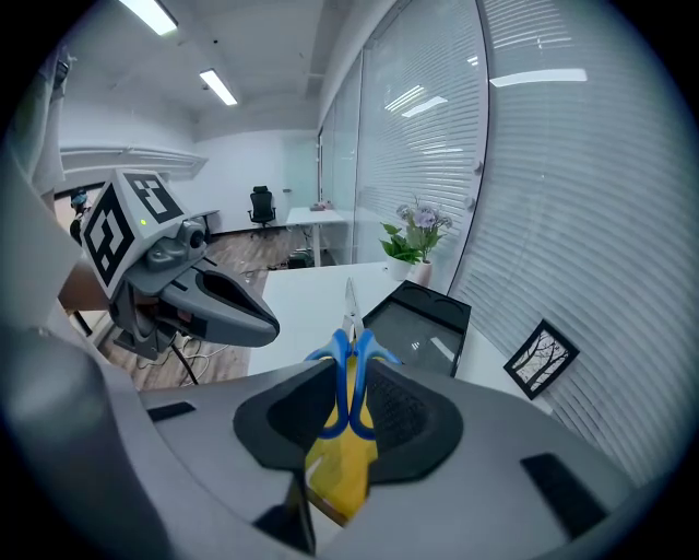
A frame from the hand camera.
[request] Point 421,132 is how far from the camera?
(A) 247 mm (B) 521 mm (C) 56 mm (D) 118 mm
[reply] B
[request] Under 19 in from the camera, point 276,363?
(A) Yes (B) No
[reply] A
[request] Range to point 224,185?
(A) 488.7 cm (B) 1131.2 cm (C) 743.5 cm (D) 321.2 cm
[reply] D
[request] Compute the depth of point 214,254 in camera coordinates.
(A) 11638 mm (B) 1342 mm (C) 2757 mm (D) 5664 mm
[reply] C
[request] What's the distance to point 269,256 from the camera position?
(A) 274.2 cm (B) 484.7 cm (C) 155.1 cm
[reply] A
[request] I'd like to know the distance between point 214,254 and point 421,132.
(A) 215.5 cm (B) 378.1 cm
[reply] B
